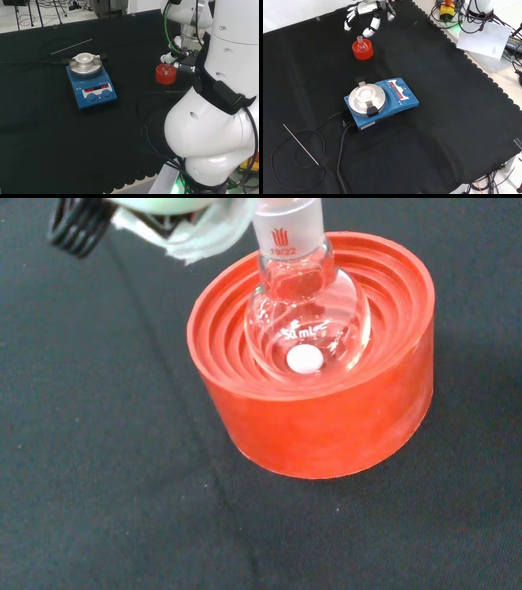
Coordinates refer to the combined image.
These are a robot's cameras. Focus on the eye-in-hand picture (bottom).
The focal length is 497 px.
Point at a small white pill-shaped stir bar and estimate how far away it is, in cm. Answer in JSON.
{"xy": [302, 360], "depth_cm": 17.9}
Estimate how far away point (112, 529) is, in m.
0.206
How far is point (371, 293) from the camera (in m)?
0.202
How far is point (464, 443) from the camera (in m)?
0.194
